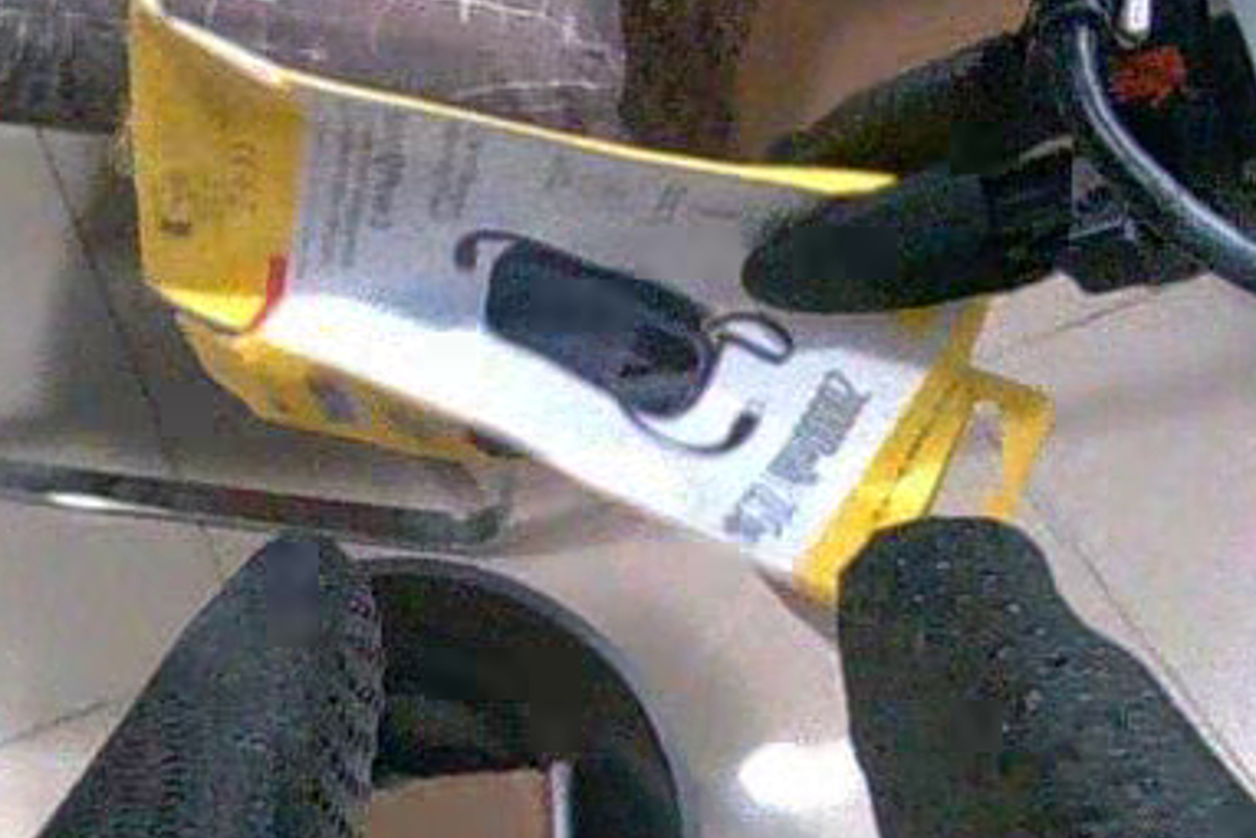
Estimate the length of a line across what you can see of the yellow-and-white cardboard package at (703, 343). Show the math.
Actual size: about 18.8 cm
Endpoints: (136, 179), (1036, 440)
Apparent size = sqrt((1036 - 136)^2 + (440 - 179)^2) = 937 px
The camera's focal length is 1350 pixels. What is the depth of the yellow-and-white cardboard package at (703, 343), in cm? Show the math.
Depth = focal length * actual size / apparent size = 1350 * 18.8 / 937 = 27.1 cm
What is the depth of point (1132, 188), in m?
0.17
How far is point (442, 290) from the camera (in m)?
0.28
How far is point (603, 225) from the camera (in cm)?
25.9
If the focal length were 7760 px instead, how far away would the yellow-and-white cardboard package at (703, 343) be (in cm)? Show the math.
Depth = focal length * actual size / apparent size = 7760 * 18.8 / 937 = 155.7 cm
